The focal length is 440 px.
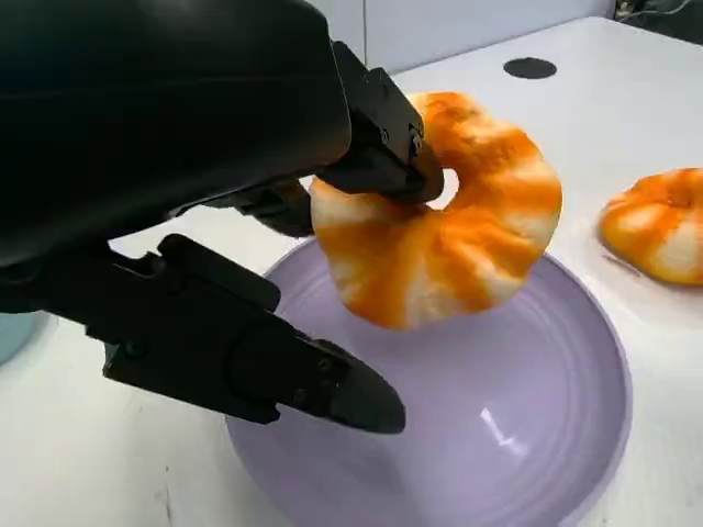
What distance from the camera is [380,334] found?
257 millimetres

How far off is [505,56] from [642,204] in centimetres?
33.7

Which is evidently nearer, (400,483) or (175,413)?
(400,483)

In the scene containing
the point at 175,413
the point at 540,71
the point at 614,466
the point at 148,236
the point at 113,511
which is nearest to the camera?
the point at 614,466

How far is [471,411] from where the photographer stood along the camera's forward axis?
220mm

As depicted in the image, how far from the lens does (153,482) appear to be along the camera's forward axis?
210 mm

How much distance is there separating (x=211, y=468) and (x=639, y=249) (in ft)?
0.94

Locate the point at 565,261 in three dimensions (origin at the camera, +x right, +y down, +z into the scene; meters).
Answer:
(0.143, -0.002, 0.296)

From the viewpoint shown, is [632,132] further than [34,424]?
Yes

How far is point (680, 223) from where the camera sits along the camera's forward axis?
264 mm

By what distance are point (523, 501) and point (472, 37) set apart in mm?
543

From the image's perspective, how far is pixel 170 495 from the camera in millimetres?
205

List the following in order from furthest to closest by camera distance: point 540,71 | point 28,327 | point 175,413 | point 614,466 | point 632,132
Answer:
point 540,71 → point 632,132 → point 28,327 → point 175,413 → point 614,466

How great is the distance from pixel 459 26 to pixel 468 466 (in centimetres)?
51.4

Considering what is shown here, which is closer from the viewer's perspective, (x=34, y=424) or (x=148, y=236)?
(x=34, y=424)

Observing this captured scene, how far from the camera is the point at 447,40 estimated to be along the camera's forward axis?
532 millimetres

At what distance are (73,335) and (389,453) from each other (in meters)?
0.21

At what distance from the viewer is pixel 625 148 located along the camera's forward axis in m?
0.39

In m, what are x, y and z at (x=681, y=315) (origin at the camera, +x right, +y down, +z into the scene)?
(0.197, 0.031, 0.260)

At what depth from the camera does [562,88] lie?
476mm

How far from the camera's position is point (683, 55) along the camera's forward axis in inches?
20.17

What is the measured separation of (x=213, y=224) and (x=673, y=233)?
321 millimetres

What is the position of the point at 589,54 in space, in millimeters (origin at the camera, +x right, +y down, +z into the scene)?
(289, -265, 534)
